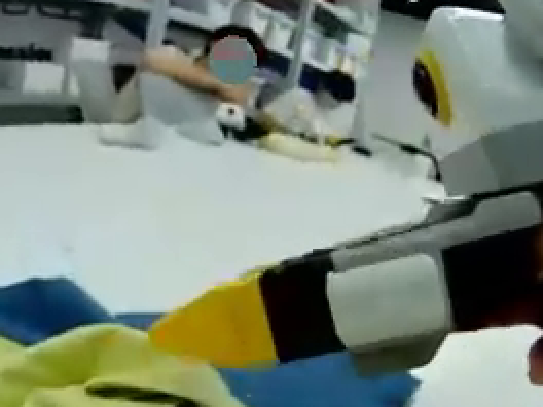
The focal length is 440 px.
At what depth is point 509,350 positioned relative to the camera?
1.337ft

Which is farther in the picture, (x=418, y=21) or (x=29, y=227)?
(x=418, y=21)

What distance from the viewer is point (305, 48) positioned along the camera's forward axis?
3.565m

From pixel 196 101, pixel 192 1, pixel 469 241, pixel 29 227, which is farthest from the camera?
pixel 192 1

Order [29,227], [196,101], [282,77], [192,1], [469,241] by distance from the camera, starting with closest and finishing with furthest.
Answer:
[469,241], [29,227], [196,101], [192,1], [282,77]

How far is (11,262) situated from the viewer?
0.976 feet

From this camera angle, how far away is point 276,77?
3617mm

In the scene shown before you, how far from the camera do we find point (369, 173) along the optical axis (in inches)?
50.61

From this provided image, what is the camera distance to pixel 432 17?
0.133 m

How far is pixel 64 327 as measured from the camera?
22.9 centimetres

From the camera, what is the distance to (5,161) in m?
0.554

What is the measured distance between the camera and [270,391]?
0.776 feet

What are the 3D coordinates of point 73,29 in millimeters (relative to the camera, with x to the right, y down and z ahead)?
(-1191, -1197, 2500)

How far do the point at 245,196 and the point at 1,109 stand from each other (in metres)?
2.124

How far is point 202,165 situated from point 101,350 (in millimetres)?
623

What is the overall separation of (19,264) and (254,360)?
0.258 metres

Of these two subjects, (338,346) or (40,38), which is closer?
(338,346)

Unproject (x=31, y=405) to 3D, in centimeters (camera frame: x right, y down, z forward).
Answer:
(-9.5, 8.0, 14.3)

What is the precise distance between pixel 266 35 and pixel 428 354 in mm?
3302

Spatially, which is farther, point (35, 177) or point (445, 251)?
point (35, 177)

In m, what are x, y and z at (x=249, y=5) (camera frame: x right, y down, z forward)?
(-0.073, -1.422, 2.914)

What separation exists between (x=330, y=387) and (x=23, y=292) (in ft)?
0.675

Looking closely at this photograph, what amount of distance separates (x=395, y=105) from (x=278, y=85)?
7.678 feet
